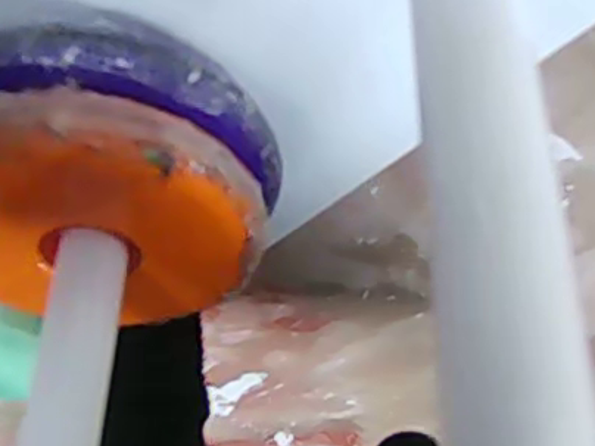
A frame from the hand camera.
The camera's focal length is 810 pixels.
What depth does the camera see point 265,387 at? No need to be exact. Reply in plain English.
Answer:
The camera is 24 centimeters from point 265,387.
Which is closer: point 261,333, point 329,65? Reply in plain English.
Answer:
Point 329,65 is nearer.
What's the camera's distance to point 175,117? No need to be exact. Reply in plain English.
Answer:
Its depth is about 13 centimeters.
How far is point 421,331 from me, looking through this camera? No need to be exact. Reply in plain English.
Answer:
The depth is 22 centimeters.
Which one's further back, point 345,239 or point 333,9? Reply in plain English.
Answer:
Point 345,239 sits farther back.
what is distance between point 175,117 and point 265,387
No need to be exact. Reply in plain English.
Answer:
Around 13 centimeters.
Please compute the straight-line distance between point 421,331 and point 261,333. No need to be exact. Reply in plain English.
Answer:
They're about 4 centimeters apart.
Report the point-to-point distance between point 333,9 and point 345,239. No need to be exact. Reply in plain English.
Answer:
That's roughly 6 centimeters.
